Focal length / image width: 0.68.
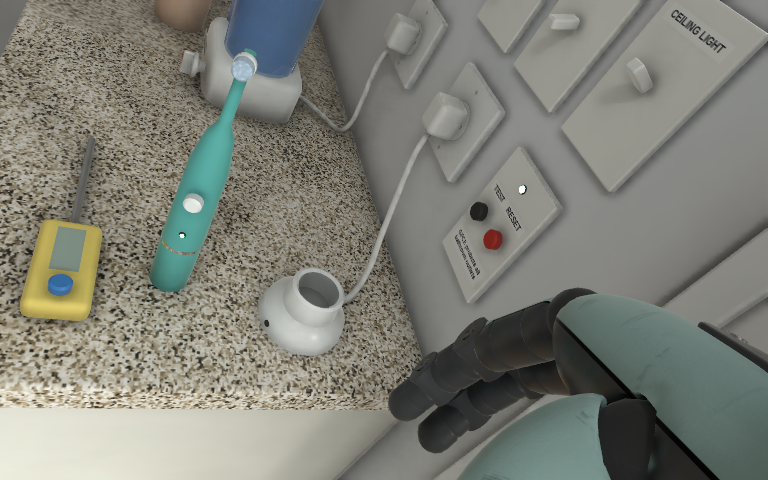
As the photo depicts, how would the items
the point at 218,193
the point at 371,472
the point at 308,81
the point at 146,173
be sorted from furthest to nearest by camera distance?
the point at 308,81, the point at 371,472, the point at 146,173, the point at 218,193

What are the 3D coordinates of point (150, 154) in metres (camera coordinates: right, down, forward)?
(-0.223, -0.082, 0.501)

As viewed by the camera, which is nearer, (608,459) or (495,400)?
(608,459)

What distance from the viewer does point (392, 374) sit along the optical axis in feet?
1.505

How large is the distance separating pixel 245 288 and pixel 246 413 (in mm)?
101

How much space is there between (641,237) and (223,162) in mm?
265

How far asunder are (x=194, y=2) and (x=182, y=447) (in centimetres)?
52.4

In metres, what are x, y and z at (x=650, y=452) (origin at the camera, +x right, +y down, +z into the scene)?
(0.034, 0.027, 0.066)

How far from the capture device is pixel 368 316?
49.3 centimetres

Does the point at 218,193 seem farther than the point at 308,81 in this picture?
No

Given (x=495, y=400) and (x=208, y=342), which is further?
(x=208, y=342)

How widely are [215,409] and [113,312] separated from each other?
0.106 meters

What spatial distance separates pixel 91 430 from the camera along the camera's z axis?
1.262 ft

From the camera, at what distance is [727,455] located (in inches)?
2.23

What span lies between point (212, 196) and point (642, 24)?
12.09 inches

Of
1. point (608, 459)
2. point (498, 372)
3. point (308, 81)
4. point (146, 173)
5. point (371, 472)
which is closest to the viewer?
point (608, 459)

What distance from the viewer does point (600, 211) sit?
350 millimetres

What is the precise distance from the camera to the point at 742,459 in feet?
0.182

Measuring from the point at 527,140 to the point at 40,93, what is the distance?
1.450 feet

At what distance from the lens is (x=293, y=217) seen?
0.538m

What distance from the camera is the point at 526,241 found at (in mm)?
394

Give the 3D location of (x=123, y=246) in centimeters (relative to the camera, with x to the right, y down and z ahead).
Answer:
(-20.7, 0.5, 41.6)

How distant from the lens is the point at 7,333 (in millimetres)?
331
